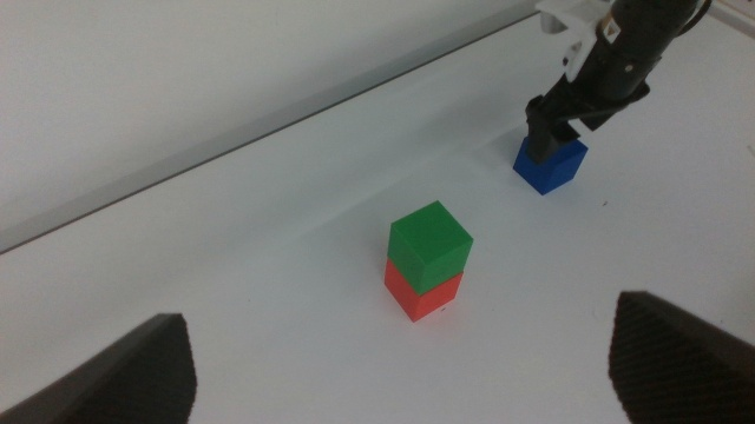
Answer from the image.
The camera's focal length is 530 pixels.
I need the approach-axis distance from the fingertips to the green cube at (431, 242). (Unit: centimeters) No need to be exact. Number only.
29

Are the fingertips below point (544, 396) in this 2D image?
no

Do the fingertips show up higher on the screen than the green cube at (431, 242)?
no

